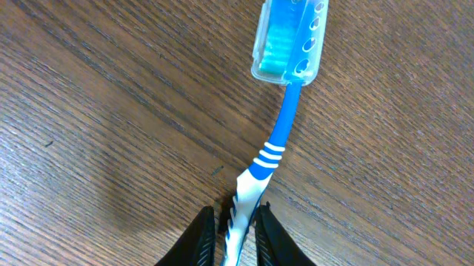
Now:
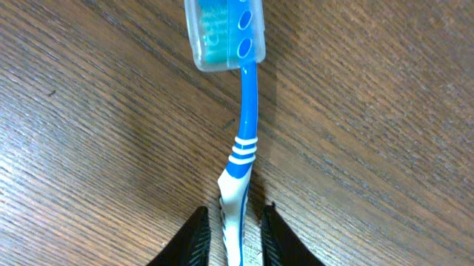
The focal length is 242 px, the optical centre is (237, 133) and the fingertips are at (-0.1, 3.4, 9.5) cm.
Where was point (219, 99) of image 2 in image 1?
[208, 147]
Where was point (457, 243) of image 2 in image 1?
out of view
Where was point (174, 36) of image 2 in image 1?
[167, 91]
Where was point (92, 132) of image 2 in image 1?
[86, 180]
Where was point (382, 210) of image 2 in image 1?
[367, 251]
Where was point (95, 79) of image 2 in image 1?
[92, 130]
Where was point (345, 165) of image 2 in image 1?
[329, 208]
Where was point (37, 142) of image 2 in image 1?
[30, 191]
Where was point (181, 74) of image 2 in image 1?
[173, 125]
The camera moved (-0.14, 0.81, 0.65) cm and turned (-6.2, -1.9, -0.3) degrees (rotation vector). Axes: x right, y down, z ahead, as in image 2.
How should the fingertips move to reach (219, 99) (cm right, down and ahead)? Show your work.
Same point in image 1: (208, 147)
Lens distortion: small
Without the rotation = (208, 147) rotated by (6.2, 1.9, 0.3) degrees = (216, 121)
Parallax in y = 121 - 99 = 22 px
Pixels from centre = 121 - 133 = -12 px
Depth = (focal length * move down - pixels from centre * move ahead) / parallax = (242 * 0.81 - (-12) * 0.65) / 22 = (196.02 - (-7.8)) / 22 = 203.82 / 22 = 9.3 cm
Right of the camera = (x - centre x) * depth / focal length = (219 - 237) * 9.3 / 242 = -0.7 cm
Down from the camera = (y - centre y) * depth / focal length = (99 - 133) * 9.3 / 242 = -1.3 cm
From the fingertips = (right, down, depth) - fingertips = (-0.7, -1.3, 9.3) - (-0.1, 3.4, 9.5) = (-0.6, -4.7, -0.2) cm
Between the fingers? no
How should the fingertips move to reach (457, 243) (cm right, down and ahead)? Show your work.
Same point in image 1: out of view, so can't triangulate
Depth by eye ≈ 11.6 cm
Right of the camera ≈ 10.7 cm
Down from the camera ≈ 5.4 cm
From the fingertips = (right, down, depth) - fingertips = (10.7, 5.4, 11.6) - (-0.1, 3.4, 9.5) = (10.8, 2.0, 2.1) cm
Between the fingers? no
